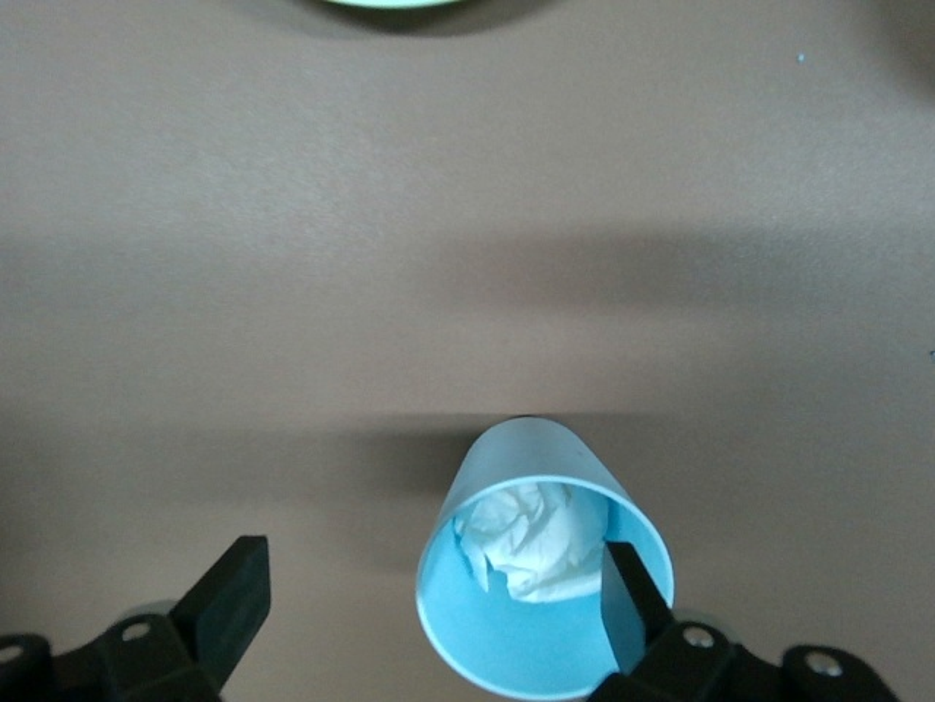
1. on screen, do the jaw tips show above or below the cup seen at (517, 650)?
The jaw tips appear above the cup seen at (517, 650) in the shot.
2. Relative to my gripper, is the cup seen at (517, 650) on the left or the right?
Right for the cup seen at (517, 650).
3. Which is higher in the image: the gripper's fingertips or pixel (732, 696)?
The gripper's fingertips are higher in the image.
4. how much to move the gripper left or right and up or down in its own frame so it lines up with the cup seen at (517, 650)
Move 1.0 in to the right and 1.5 in down.
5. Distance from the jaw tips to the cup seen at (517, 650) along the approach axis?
Looks like 0.8 in.
